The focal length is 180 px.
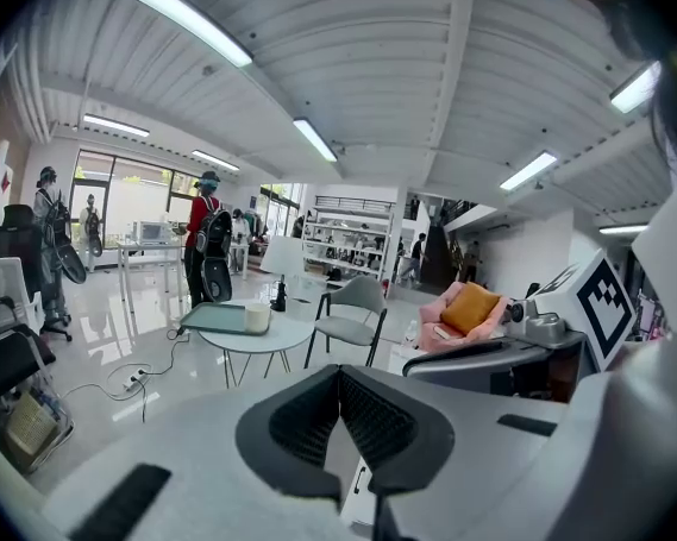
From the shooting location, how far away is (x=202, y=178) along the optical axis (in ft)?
4.332

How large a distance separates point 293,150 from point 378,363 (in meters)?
3.931

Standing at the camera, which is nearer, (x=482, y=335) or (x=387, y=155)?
(x=482, y=335)

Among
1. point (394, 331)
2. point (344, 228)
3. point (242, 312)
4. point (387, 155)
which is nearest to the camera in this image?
point (242, 312)

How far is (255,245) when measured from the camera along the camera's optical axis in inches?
192.13

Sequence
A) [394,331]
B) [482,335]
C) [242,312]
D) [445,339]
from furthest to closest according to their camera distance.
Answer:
[394,331] > [445,339] > [482,335] > [242,312]

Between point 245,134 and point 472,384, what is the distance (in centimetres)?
406.0

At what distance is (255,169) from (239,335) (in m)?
4.975

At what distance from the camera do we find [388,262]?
3888 mm

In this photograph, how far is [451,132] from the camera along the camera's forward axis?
1.838 metres

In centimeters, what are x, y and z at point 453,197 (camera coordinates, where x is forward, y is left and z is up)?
(344.0, -253.1, 162.1)

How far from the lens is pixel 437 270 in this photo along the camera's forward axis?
5.385 metres

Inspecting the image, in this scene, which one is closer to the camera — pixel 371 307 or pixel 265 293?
pixel 371 307

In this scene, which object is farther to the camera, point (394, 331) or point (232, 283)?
point (232, 283)

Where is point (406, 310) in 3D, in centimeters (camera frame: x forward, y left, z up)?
(340.4, -135.5, -80.2)

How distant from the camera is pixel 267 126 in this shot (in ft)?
7.992

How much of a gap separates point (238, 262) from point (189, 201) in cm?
220.3

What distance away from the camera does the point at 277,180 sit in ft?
15.108

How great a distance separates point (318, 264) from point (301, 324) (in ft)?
11.226

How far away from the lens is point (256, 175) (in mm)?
4633

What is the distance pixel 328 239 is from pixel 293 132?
2241 millimetres

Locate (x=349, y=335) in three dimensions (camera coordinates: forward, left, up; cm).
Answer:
(116.2, -7.3, -44.2)

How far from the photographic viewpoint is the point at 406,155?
9.246 ft
